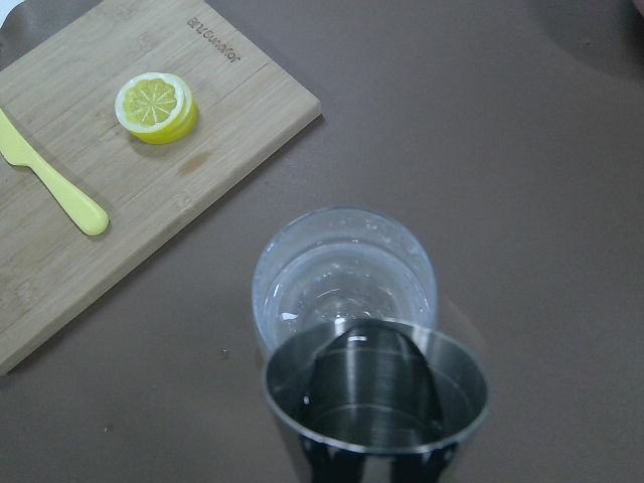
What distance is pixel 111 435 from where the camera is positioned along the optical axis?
33.3cm

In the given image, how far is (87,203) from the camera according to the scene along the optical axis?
36.8cm

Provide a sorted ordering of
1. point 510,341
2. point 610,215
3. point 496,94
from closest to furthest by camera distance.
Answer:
point 510,341, point 610,215, point 496,94

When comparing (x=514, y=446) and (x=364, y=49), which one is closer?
(x=514, y=446)

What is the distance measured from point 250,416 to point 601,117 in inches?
14.73

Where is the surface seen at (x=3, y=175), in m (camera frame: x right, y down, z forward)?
(-0.267, -0.058, 0.390)

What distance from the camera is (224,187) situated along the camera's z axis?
38.6 cm

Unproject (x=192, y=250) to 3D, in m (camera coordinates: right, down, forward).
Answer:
(-0.105, 0.005, 0.377)

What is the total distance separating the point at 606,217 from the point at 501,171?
0.087 m

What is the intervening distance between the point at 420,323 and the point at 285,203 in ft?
0.720

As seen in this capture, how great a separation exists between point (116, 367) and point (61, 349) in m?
0.047

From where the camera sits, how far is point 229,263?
1.218 feet

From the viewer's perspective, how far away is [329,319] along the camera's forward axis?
0.677ft

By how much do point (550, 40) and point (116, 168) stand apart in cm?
40.0

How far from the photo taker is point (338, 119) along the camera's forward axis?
41.1 cm

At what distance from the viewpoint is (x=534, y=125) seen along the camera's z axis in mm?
397

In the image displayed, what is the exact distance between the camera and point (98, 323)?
36.1 centimetres

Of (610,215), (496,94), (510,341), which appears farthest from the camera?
(496,94)

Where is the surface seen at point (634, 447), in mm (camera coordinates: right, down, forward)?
(208, 136, 310)

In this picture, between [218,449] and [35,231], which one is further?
[35,231]

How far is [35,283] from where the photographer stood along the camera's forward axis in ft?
1.171

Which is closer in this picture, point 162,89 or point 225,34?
point 162,89

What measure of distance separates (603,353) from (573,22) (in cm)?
30.3
